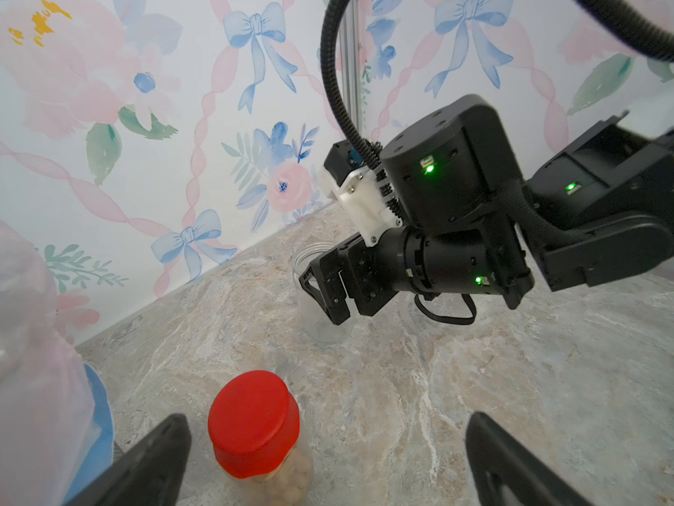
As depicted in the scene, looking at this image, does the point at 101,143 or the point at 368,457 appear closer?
the point at 368,457

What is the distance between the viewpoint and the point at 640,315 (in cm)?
42.2

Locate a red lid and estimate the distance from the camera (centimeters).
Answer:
[254,421], 21.3 centimeters

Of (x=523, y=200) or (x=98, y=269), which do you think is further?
(x=98, y=269)

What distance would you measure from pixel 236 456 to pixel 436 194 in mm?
213

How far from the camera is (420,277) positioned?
0.238 m

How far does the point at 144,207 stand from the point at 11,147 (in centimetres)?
17.1

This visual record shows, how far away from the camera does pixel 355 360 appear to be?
0.397m

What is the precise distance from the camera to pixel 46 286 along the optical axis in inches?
5.50

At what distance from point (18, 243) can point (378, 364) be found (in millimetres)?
360

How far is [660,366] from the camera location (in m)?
0.360

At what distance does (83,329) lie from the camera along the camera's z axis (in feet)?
1.605

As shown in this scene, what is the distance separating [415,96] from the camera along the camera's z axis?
0.676 meters

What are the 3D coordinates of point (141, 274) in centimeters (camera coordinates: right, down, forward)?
(-37.1, 3.9, 53.8)

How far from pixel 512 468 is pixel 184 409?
40.1cm

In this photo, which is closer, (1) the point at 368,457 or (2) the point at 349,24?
(1) the point at 368,457

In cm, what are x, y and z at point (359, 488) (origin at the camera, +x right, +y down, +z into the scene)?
(2.2, 21.8, 28.3)

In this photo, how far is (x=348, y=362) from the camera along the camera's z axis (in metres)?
0.397
